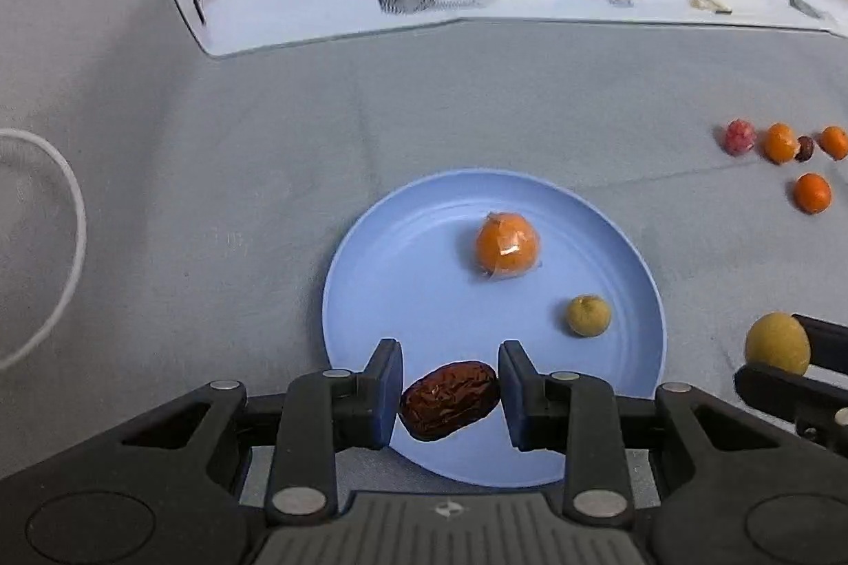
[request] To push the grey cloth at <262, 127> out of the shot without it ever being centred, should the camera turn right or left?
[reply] right
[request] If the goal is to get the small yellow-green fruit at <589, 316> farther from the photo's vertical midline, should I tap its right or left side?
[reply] left
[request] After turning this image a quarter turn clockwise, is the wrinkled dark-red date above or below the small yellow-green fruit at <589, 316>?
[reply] above
